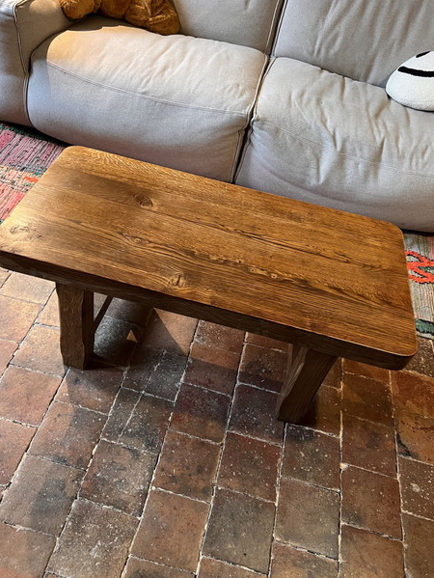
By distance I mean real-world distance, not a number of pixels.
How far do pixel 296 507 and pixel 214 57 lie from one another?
76.1 inches

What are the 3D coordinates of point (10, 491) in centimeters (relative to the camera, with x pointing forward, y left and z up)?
(126, 54, -53)

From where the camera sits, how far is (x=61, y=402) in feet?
4.78

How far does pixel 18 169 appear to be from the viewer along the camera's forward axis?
219cm

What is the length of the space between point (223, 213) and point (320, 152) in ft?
2.88

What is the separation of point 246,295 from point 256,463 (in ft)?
1.86

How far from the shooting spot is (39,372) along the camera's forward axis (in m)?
1.51

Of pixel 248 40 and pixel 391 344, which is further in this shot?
pixel 248 40

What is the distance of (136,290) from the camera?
3.74 ft

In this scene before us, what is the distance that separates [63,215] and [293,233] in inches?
25.1

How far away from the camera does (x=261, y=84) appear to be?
2.17m

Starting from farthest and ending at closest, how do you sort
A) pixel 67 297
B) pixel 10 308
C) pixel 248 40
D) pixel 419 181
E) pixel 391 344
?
pixel 248 40 → pixel 419 181 → pixel 10 308 → pixel 67 297 → pixel 391 344

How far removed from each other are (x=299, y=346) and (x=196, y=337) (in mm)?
521

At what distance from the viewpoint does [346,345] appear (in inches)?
44.0

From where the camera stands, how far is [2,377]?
148 centimetres

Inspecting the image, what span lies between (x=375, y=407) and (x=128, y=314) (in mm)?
914

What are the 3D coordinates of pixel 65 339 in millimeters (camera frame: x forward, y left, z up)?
(1454, 461, -152)

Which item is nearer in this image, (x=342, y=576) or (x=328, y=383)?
(x=342, y=576)

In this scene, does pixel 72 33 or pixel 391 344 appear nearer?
pixel 391 344

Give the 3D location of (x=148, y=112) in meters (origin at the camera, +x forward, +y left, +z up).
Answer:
(2.06, 0.30, 0.77)

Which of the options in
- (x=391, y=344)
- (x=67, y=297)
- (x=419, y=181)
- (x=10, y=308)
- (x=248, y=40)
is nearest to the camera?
(x=391, y=344)

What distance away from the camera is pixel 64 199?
1.30 meters

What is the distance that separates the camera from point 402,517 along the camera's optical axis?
1379mm
